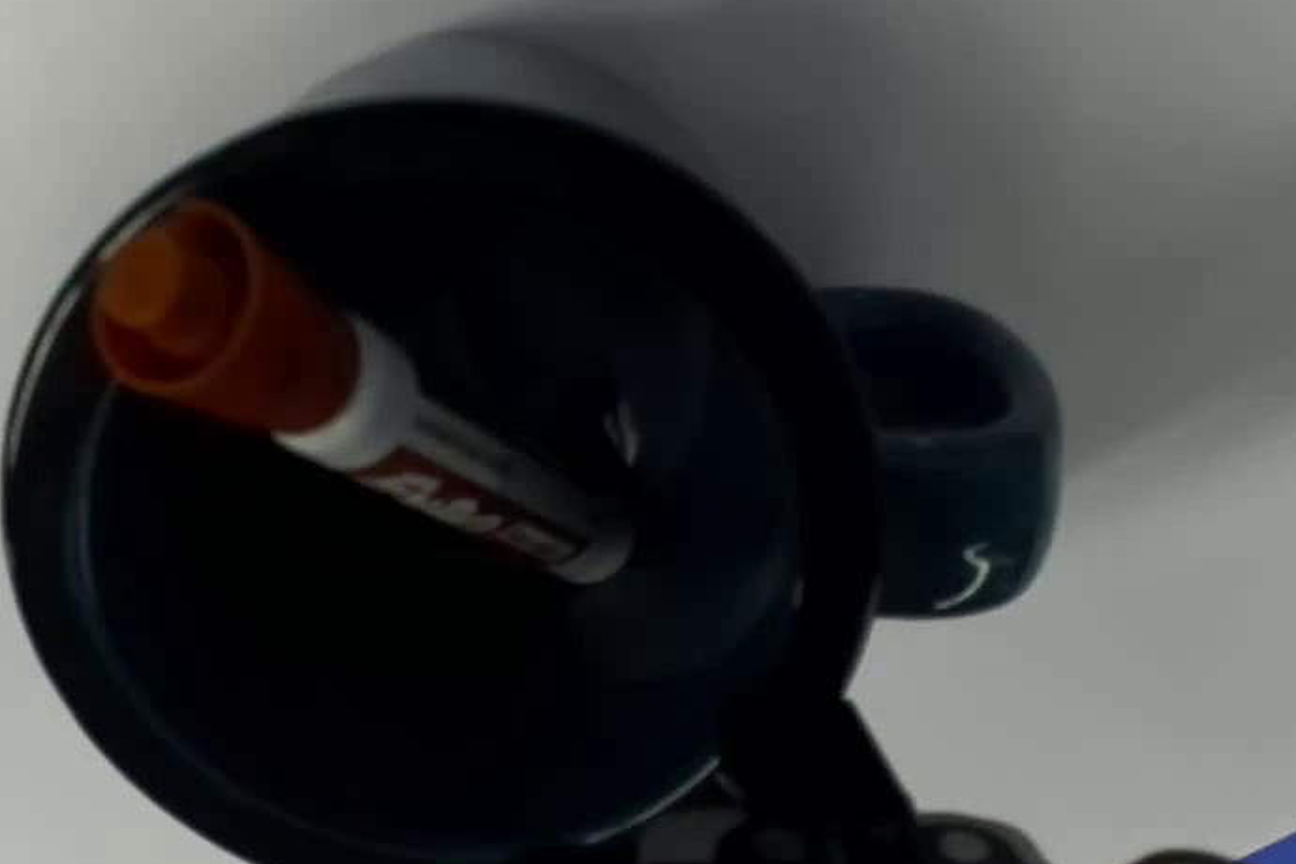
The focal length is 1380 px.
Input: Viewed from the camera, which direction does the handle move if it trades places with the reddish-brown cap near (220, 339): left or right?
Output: left
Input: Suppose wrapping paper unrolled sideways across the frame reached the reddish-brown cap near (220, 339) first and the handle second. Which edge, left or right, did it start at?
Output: left
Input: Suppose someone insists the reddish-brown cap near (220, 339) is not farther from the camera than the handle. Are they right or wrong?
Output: right
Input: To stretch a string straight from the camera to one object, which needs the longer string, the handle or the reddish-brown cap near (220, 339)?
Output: the handle
